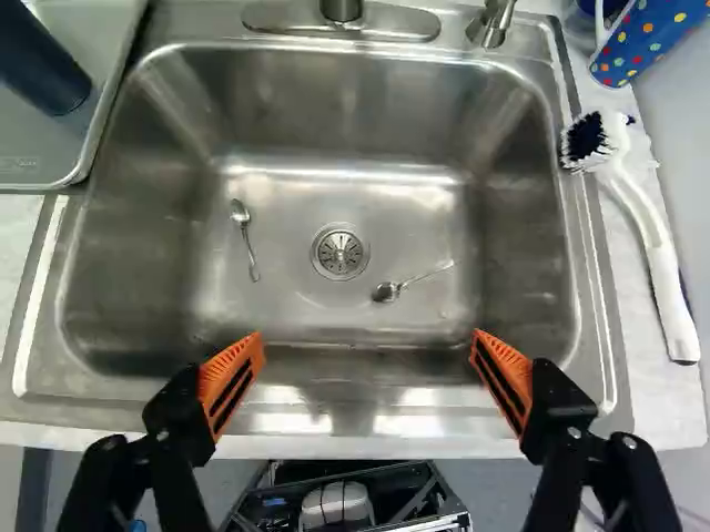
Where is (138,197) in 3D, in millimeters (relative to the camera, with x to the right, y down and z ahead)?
(-294, -101, 341)

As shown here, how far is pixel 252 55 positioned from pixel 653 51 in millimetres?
485

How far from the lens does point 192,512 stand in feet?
0.260

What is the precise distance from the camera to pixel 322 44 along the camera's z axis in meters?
0.335

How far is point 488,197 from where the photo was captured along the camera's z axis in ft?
1.466

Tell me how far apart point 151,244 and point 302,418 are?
0.319 meters

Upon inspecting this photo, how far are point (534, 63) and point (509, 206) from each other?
0.186 m

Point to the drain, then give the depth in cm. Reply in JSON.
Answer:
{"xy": [340, 252], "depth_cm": 49.3}

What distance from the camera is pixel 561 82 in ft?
1.115

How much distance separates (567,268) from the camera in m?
0.295

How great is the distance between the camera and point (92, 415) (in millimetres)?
228

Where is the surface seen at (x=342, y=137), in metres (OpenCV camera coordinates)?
(-0.039, -0.239, 0.460)

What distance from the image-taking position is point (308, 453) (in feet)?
0.772

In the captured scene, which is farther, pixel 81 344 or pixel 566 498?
pixel 81 344

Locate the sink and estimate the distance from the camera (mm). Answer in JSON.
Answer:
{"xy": [399, 122], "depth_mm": 429}

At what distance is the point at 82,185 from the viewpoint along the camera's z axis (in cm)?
28.3

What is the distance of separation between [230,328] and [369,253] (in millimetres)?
274

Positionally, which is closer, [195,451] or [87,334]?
[195,451]
